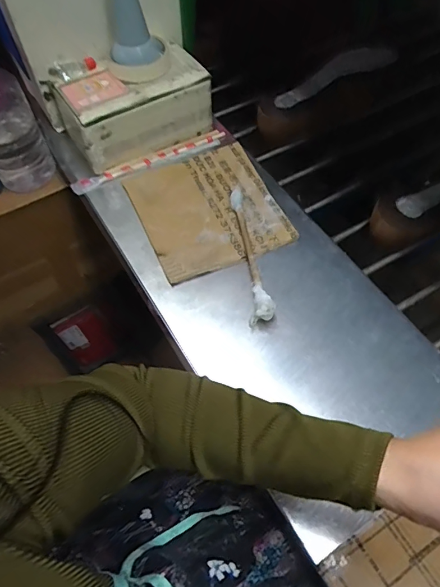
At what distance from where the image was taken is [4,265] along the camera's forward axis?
0.819 meters

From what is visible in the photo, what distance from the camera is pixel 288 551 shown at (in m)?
0.423

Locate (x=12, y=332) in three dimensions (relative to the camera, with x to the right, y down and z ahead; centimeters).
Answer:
(-46.4, 8.7, 99.8)

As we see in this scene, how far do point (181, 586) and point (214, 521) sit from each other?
8.5cm

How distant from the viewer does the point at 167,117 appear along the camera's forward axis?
62.9 cm

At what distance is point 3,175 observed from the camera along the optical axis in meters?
0.751

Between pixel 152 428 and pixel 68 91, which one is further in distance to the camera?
pixel 68 91

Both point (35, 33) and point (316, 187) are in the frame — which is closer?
point (35, 33)

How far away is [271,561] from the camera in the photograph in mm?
415

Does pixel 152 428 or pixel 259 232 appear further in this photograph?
pixel 259 232

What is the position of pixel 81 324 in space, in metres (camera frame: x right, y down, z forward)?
(-0.346, 0.076, 1.110)

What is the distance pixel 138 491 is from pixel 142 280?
23.0 centimetres

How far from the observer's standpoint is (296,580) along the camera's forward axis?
40.4cm

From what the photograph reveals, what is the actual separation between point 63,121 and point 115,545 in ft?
1.946

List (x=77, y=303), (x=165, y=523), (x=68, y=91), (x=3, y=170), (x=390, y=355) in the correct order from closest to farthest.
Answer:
(x=165, y=523) → (x=390, y=355) → (x=68, y=91) → (x=3, y=170) → (x=77, y=303)

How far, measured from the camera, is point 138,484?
472 mm

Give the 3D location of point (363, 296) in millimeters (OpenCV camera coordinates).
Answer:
(167, 4, 521)

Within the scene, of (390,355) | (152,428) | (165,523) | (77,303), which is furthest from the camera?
(77,303)

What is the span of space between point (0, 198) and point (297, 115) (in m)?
0.491

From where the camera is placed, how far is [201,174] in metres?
0.632

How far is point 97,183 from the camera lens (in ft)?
2.090

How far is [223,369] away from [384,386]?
169mm

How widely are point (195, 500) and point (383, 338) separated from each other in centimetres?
26.2
